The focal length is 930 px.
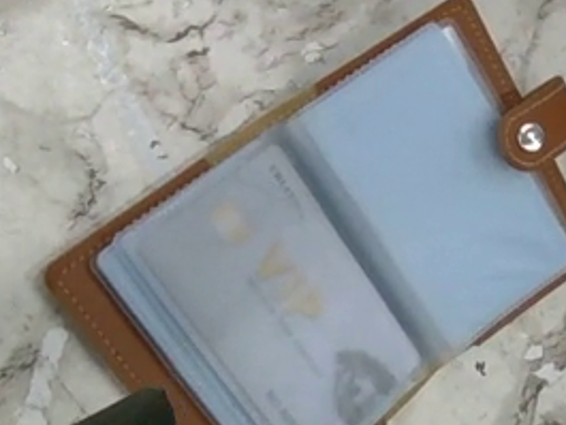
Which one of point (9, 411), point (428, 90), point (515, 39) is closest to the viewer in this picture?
point (9, 411)

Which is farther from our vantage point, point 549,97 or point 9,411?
point 549,97

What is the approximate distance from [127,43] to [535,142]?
12.5 cm

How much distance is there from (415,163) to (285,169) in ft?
0.136

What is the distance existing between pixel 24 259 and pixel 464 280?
13.2 centimetres

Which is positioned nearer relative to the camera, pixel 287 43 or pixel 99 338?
pixel 99 338

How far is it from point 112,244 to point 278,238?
1.90 inches

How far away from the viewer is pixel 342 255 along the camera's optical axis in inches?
11.44

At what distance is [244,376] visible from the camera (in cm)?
27.6

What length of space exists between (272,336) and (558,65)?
159mm

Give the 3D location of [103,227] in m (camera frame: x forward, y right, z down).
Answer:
(0.272, -0.049, 0.005)

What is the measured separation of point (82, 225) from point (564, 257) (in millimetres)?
152

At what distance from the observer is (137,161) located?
0.919 feet

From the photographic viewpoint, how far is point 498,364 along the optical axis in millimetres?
327

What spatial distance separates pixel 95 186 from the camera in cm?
27.5

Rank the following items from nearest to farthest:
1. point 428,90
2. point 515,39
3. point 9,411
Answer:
1. point 9,411
2. point 428,90
3. point 515,39

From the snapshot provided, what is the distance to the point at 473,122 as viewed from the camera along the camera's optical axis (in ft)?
0.960

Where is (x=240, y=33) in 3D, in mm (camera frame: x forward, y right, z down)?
(296, -12, -55)

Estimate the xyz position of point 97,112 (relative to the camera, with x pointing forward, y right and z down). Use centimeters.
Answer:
(27.7, -5.1, -2.8)

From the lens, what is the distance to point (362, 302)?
0.959 ft

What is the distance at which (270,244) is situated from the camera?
282 millimetres

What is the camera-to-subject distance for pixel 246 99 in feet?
0.968

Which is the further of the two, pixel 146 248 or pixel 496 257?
pixel 496 257
